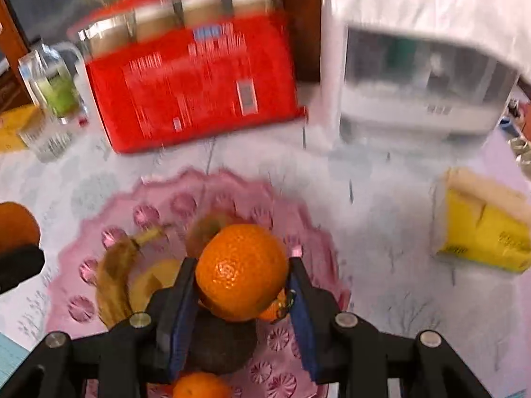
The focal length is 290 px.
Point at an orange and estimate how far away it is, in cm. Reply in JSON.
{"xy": [241, 268], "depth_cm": 9.8}
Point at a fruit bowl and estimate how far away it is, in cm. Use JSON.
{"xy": [273, 390], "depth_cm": 18.5}
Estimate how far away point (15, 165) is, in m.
0.47
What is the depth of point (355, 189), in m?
0.34
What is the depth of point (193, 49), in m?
0.33
